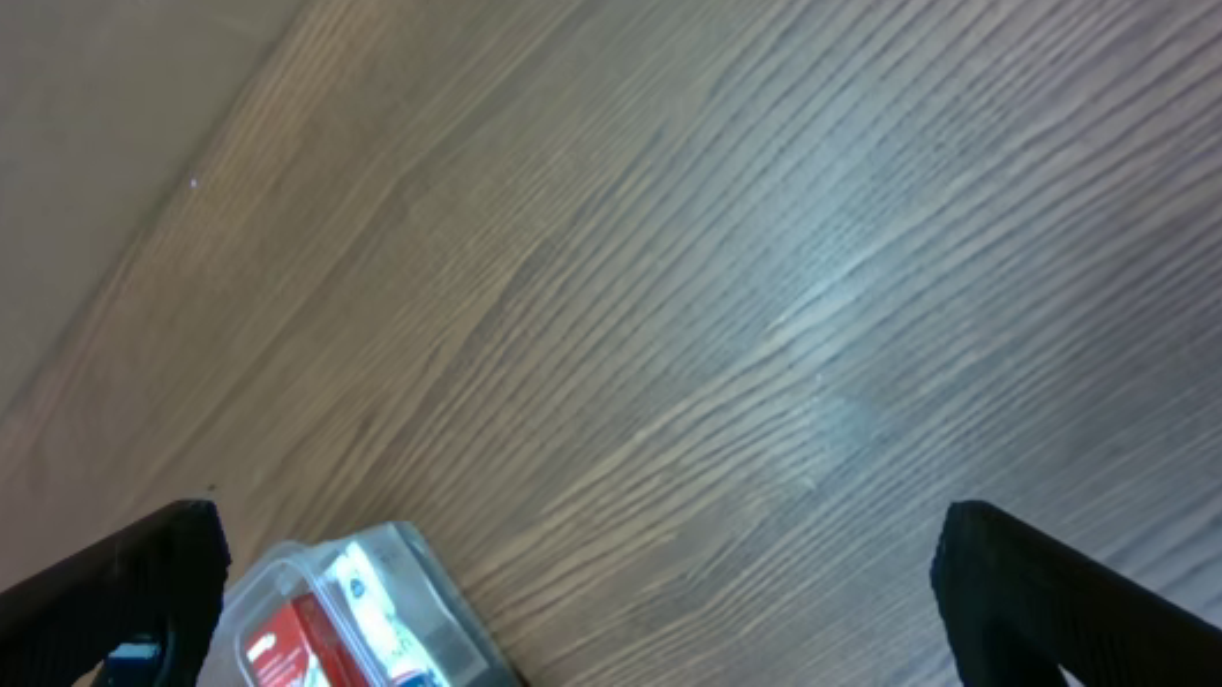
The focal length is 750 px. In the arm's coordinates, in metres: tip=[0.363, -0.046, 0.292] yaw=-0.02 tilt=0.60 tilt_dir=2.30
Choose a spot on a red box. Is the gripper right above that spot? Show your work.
Red box: pixel (296, 651)
Spot straight below the gripper: (832, 339)
Error right in the picture ≈ -0.285 m
Error up in the picture ≈ -0.188 m
Picture right, in the arm's axes = (cos(yaw), sin(yaw)) = (cos(-0.02), sin(-0.02)) = (1.000, -0.020)
Picture up, in the arm's axes = (-sin(yaw), cos(yaw)) = (0.020, 1.000)
Move = error right × picture right + error up × picture up = -0.285 × (1.000, -0.020) + (-0.188) × (0.020, 1.000) = (-0.289, -0.182) m
New position = tip + move = (0.363, -0.046) + (-0.289, -0.182) = (0.074, -0.228) m
Distance to move = √((-0.289)² + (-0.182)²) = 0.342 m
Lined up (within 0.02 m)? 0.342 ≥ 0.02, so no
